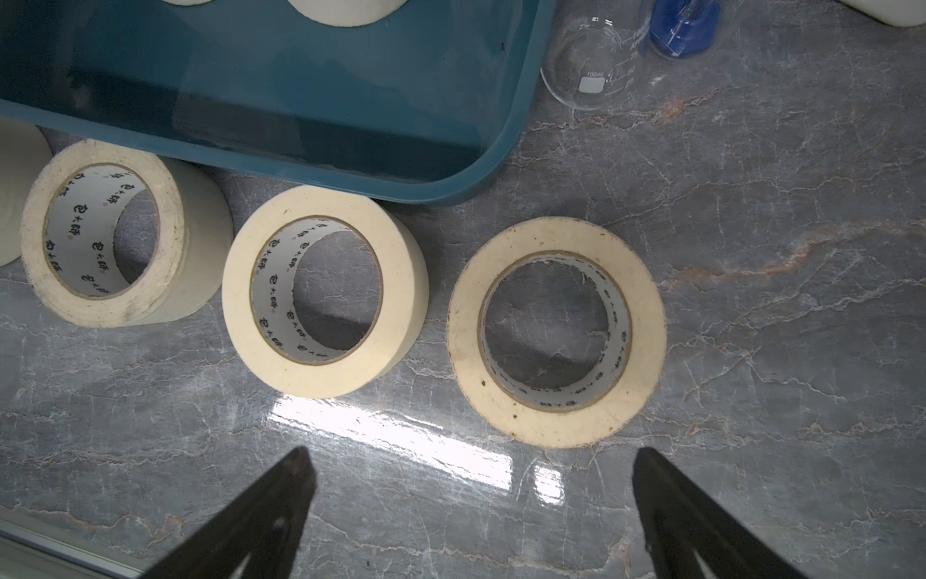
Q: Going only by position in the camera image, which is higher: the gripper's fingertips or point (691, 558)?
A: The gripper's fingertips
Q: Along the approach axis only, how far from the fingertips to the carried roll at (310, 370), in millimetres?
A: About 82 millimetres
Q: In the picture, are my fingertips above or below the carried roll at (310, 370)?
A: Below
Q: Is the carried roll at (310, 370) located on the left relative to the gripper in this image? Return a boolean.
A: True
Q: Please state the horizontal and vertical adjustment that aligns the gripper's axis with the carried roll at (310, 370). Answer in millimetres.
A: 92 millimetres left, then 38 millimetres down
